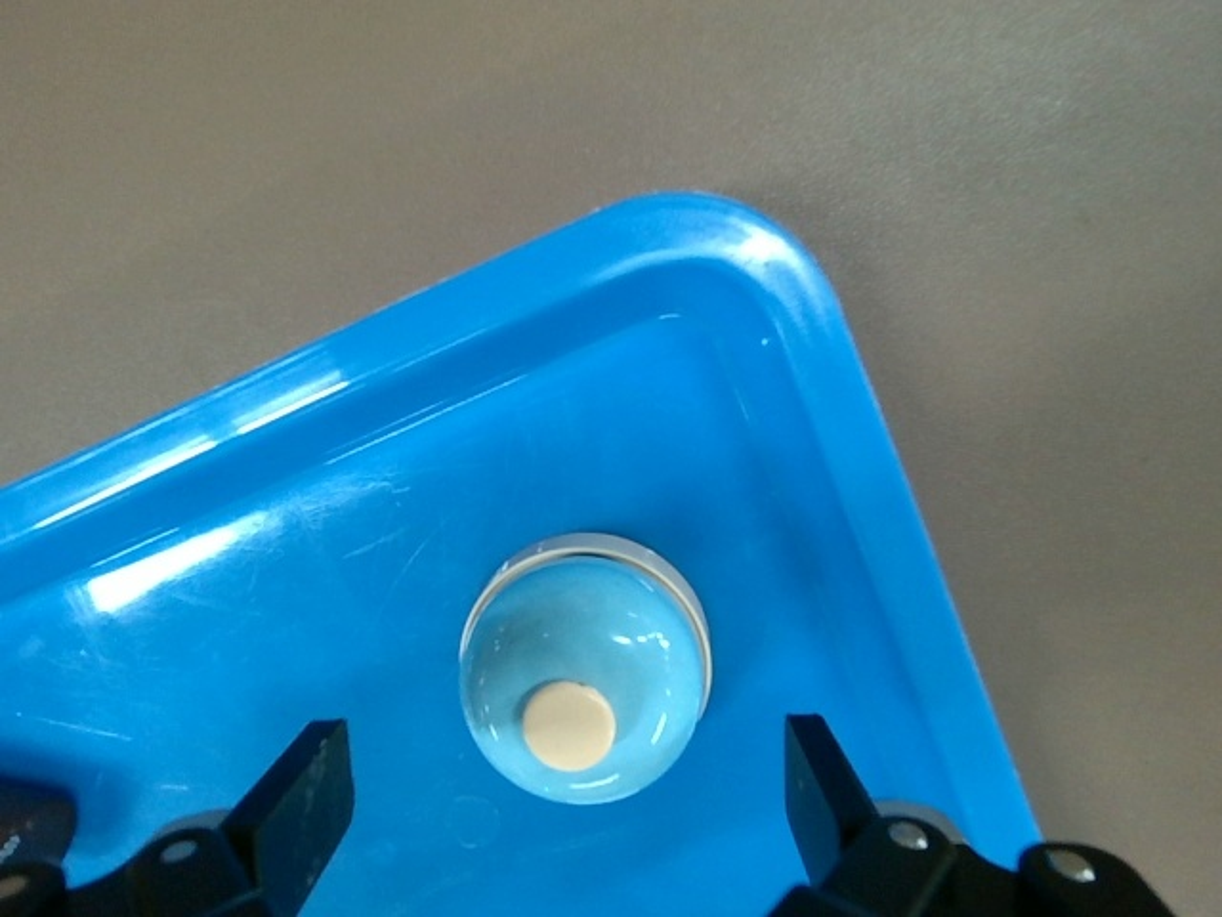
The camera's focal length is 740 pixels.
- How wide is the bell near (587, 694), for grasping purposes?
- The breadth of the bell near (587, 694) is about 6.0 cm.
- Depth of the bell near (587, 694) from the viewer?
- The z-distance from the camera to the bell near (587, 694) is 15.7 cm.
